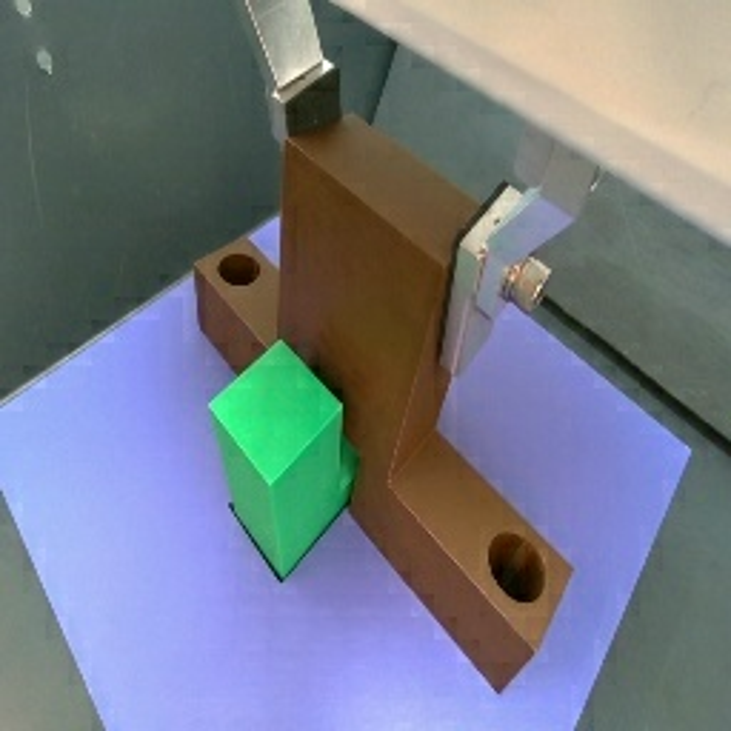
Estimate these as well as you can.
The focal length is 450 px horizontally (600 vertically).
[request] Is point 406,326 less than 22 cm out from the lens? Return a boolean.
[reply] true
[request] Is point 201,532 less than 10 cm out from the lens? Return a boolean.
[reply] false
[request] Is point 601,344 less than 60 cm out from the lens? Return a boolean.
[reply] true
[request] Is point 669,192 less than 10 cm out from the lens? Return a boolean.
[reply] true
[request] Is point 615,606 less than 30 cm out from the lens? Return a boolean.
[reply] true
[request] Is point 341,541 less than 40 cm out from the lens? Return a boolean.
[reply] true
